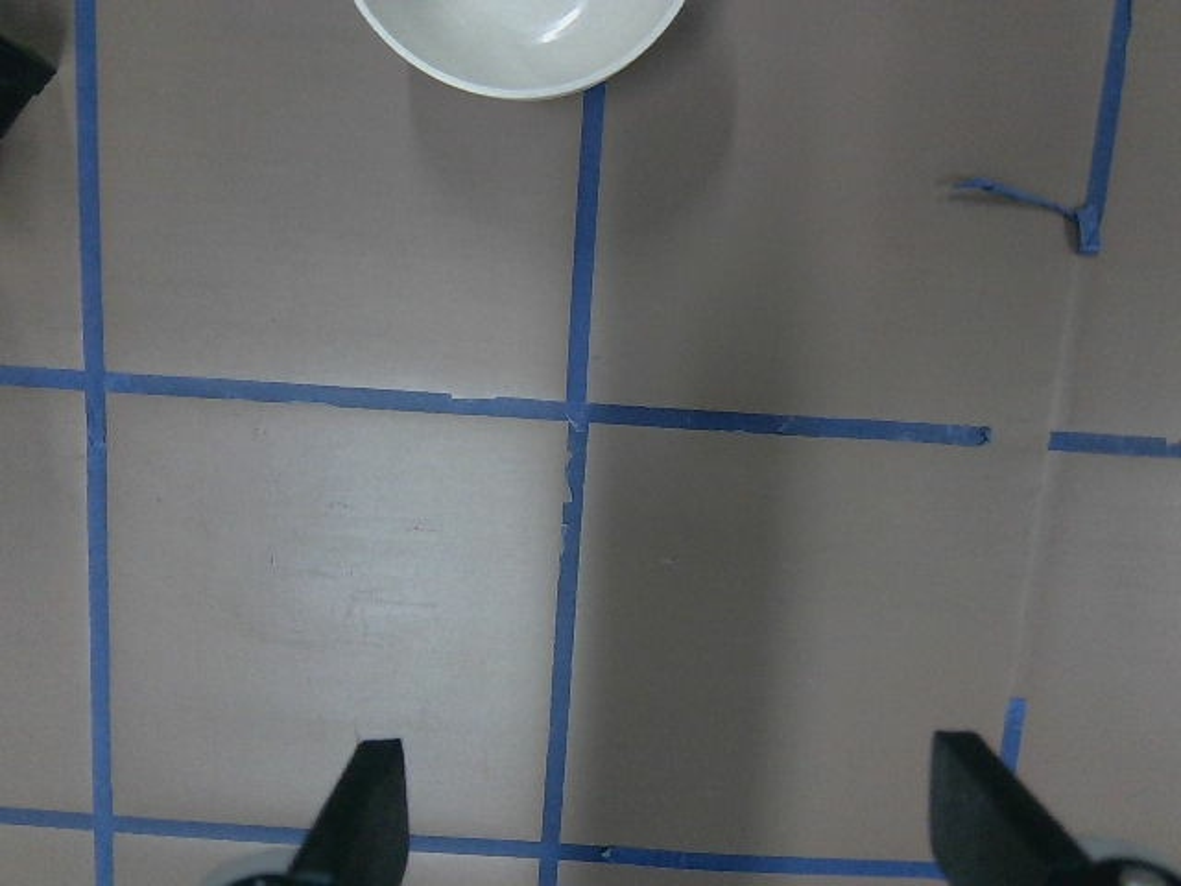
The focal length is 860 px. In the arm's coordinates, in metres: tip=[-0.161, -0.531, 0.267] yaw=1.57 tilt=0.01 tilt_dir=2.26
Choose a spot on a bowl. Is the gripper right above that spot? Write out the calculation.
Bowl: pixel (515, 39)
Where the gripper would land: (619, 502)
Gap right in the image ≈ -0.045 m
Gap up in the image ≈ 0.218 m
Image right, in the arm's axes = (cos(yaw), sin(yaw)) = (cos(1.57), sin(1.57)) = (0.001, 1.000)
Image up, in the arm's axes = (-sin(yaw), cos(yaw)) = (-1.000, 0.001)
Move = gap right * image right + gap up * image up = -0.045 * (0.001, 1.000) + 0.218 * (-1.000, 0.001) = (-0.218, -0.045) m
Goal = tip + move = (-0.161, -0.531) + (-0.218, -0.045) = (-0.379, -0.576) m
Distance to move = sqrt((-0.218)^2 + (-0.045)^2) = 0.223 m
Lined up (within 0.02 m)? 0.223 >= 0.02, so no
